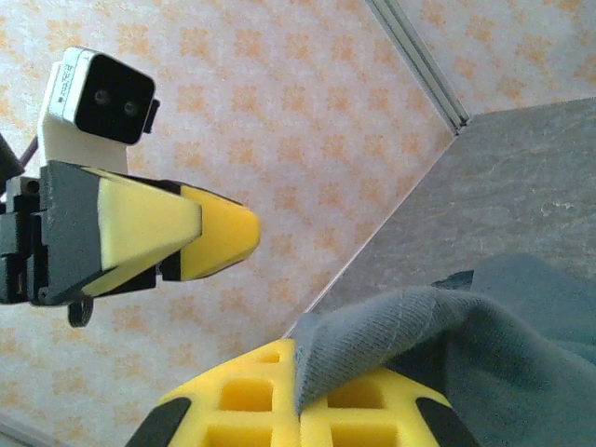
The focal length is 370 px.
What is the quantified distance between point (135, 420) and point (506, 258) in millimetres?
689

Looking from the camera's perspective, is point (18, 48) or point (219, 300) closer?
point (18, 48)

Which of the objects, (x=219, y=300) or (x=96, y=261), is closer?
(x=96, y=261)

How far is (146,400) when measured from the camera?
0.675m

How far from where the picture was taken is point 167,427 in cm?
5.6

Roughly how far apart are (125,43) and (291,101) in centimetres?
29.0

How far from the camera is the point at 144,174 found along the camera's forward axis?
610 millimetres

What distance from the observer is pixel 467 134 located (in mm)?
721

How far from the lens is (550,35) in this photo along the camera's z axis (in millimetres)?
539

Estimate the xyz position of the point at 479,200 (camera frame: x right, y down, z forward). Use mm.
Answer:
(276, -31, 565)

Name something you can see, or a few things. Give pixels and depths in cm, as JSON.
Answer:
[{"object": "cloth", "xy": [400, 326], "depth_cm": 7.2}]

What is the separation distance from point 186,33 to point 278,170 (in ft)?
0.912

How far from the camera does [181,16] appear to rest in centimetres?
59.1

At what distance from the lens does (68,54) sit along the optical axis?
0.189 meters

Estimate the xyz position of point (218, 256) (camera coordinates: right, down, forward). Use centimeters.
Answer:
(-4.7, 2.0, 20.5)

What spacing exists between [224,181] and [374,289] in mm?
326

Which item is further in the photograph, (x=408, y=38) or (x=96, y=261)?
(x=408, y=38)

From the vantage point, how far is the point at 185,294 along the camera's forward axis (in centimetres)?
66.9
